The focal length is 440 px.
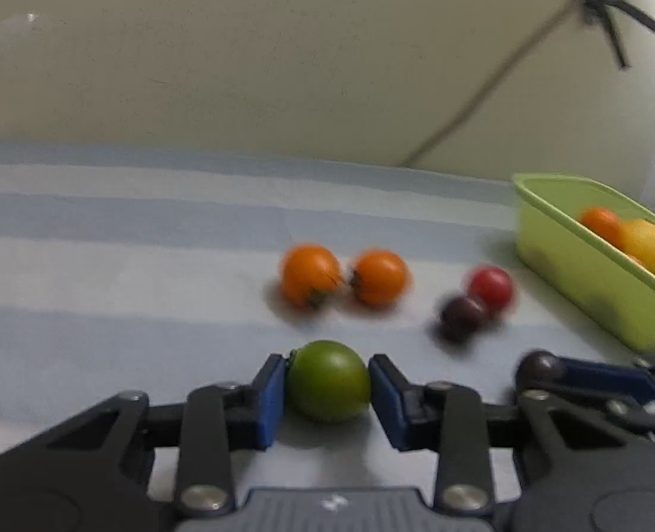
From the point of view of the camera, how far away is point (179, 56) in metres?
0.330

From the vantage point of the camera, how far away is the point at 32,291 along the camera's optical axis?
6.92 inches

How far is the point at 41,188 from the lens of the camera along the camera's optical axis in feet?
0.849

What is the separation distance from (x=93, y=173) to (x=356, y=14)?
0.844 feet

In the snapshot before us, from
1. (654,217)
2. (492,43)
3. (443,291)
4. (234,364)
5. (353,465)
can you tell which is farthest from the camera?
(492,43)

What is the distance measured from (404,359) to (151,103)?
0.305m

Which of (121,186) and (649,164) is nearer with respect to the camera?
(121,186)

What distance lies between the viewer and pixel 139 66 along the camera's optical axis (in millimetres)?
324

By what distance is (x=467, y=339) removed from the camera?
209 millimetres

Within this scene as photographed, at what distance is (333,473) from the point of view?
138 millimetres

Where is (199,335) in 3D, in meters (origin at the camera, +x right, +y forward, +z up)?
(-0.054, 0.180, -0.029)

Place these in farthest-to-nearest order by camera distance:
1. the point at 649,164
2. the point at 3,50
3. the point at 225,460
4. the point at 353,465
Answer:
1. the point at 649,164
2. the point at 3,50
3. the point at 353,465
4. the point at 225,460

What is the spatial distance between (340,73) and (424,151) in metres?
0.125

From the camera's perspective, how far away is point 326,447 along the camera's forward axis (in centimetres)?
14.6

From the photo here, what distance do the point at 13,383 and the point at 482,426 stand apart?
161 mm

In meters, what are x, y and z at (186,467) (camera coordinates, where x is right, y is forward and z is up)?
(-0.025, 0.069, -0.035)

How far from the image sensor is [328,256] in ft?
0.675

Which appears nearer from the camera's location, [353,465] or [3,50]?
[353,465]

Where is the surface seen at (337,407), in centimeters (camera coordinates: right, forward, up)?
(0.3, 14.2, -4.7)

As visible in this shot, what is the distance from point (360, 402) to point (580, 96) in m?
0.491

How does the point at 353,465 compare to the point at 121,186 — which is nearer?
the point at 353,465

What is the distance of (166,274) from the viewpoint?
8.24 inches

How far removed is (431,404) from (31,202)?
0.269 metres
